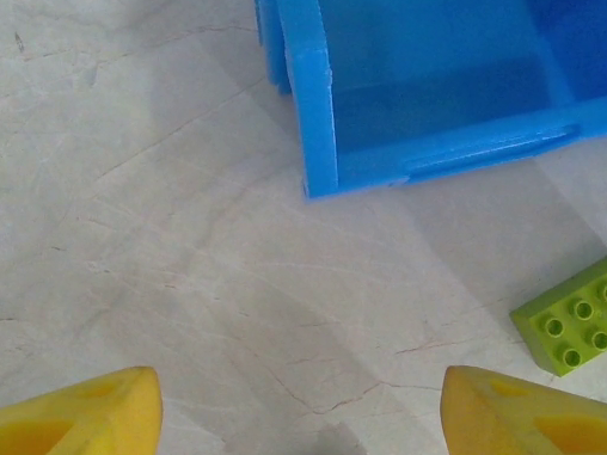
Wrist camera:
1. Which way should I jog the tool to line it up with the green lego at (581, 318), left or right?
right
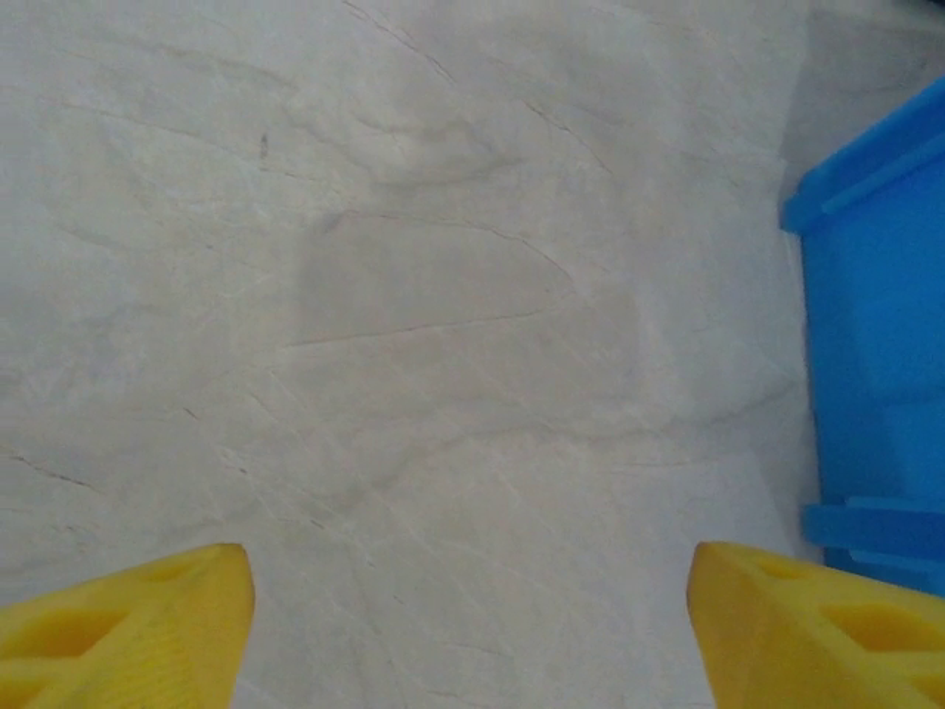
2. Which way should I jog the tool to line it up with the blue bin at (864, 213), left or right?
right
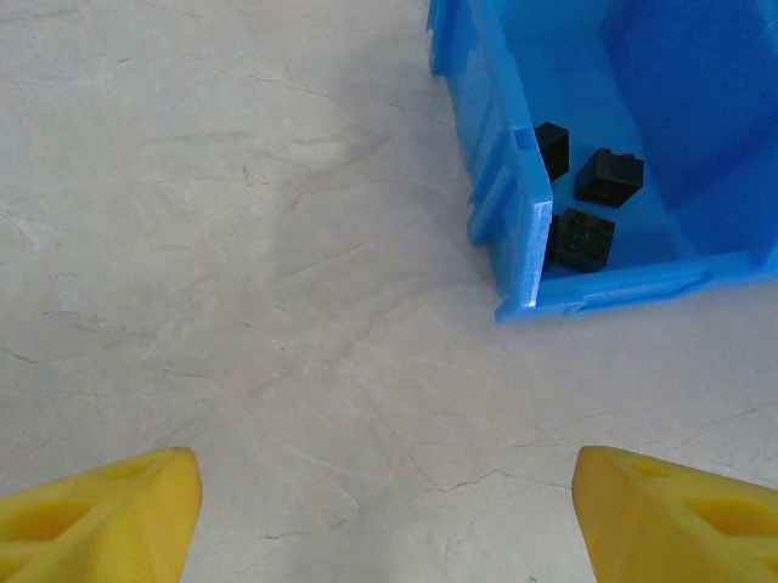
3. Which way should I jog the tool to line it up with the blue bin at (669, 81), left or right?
right
